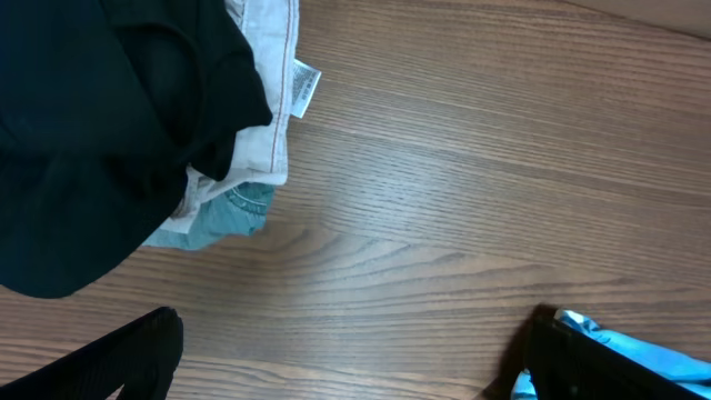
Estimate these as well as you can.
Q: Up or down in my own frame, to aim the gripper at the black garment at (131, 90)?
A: up
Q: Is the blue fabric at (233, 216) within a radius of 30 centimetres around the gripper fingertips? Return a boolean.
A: true
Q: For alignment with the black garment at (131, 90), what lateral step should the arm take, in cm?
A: left 10.1 centimetres
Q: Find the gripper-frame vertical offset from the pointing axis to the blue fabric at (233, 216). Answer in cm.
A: down 5.1 centimetres
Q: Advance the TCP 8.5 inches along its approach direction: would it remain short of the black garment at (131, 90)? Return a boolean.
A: false
